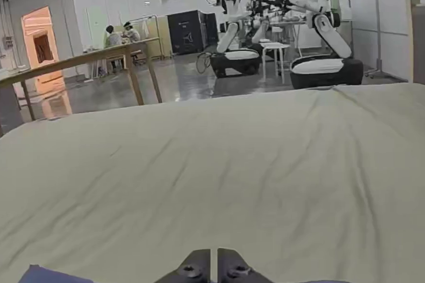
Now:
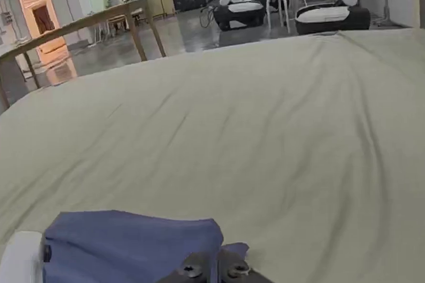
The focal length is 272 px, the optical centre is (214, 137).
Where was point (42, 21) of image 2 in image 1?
[42, 50]
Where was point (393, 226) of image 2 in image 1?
[387, 282]
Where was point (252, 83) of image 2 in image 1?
[250, 136]
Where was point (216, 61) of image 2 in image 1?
[215, 110]
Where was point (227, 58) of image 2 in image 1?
[226, 109]
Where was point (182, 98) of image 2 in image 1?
[181, 148]
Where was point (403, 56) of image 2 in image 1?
[397, 112]
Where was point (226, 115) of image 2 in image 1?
[225, 168]
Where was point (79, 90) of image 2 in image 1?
[75, 127]
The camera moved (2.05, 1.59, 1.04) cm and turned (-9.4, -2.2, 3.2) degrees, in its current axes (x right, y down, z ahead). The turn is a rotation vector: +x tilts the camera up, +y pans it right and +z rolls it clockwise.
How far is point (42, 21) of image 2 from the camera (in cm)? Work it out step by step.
In image 1: (42, 50)
Lens distortion: too large to triangulate
Estimated depth ≈ 624.7 cm
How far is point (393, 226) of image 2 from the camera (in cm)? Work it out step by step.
In image 1: (387, 282)
Lens distortion: too large to triangulate
Estimated depth ≈ 24.7 cm
